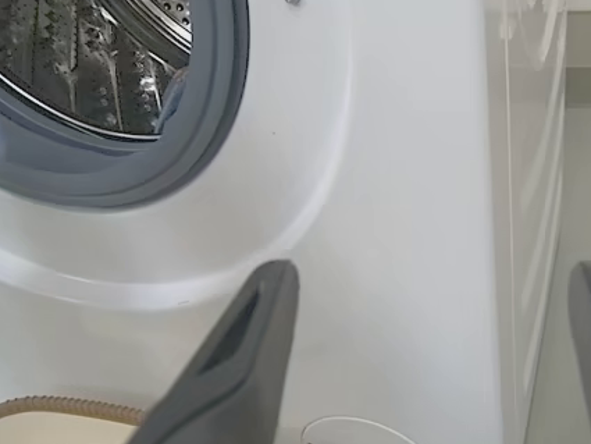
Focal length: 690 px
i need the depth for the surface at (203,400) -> About 7.5cm from the camera.
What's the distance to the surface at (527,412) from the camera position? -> The surface at (527,412) sits about 57.5cm away.
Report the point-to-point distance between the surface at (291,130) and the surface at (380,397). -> ~20.0cm
